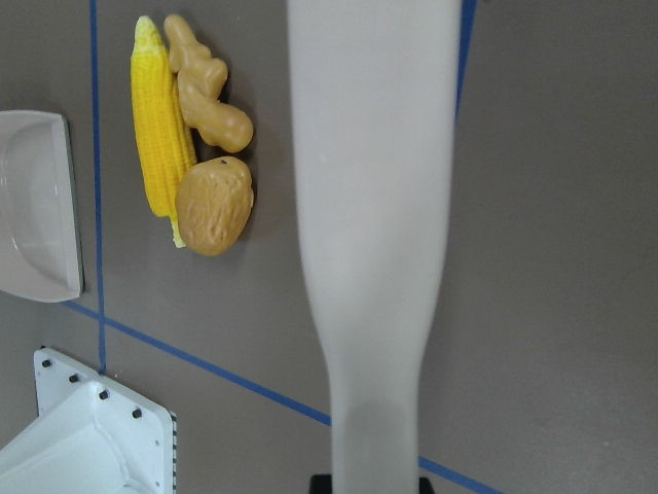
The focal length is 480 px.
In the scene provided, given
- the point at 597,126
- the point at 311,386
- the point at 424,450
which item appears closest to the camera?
the point at 597,126

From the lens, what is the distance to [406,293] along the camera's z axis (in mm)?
158

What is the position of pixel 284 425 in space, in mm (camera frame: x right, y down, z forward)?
(-46, 180, 474)

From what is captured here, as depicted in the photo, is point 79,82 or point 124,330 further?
point 124,330

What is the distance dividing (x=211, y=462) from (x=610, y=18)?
0.554 m

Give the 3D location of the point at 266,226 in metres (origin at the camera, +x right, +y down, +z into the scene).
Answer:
(-0.058, -0.017, 0.435)

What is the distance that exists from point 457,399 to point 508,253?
0.126 meters

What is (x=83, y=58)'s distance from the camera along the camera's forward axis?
51.4 centimetres

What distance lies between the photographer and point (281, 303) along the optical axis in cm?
44.5

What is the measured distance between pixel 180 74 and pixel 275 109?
0.298 ft

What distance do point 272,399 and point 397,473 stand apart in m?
0.344

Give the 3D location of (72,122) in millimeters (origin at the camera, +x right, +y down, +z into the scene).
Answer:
(-296, -141, 546)

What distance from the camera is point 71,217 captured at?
22.62 inches

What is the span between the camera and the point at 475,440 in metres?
0.375

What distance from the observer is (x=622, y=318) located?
30.7 centimetres

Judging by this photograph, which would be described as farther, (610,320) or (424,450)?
(424,450)

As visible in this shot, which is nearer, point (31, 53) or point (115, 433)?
point (31, 53)

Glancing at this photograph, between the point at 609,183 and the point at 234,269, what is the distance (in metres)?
0.322

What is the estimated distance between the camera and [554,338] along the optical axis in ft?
1.084

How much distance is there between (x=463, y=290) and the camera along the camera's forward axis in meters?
0.356

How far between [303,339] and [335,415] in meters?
0.285

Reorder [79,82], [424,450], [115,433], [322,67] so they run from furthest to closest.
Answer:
[115,433] > [79,82] > [424,450] > [322,67]

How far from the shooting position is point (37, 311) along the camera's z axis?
66.9 cm
